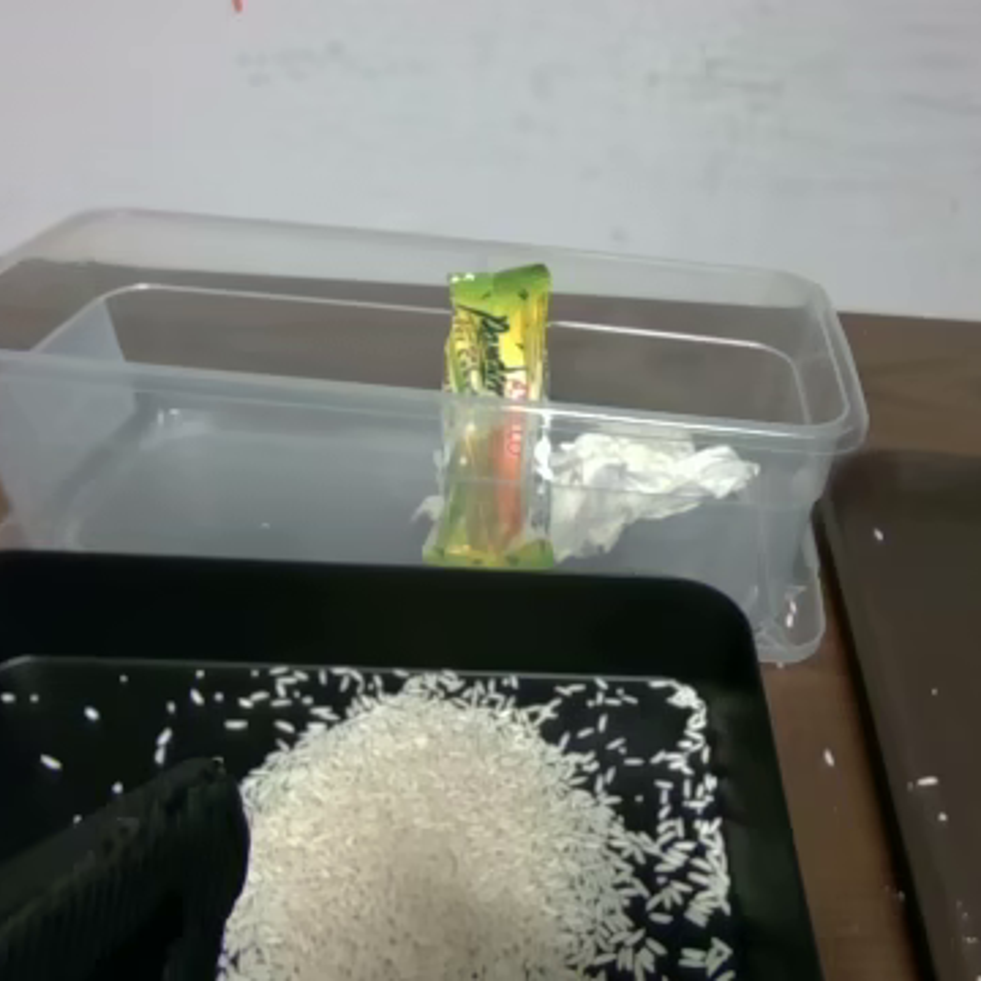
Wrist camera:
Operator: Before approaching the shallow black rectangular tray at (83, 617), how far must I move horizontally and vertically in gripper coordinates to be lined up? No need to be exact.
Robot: The gripper should go 19 cm left and 10 cm down.
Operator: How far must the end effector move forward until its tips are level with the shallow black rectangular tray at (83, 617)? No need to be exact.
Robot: About 18 cm, forward only.
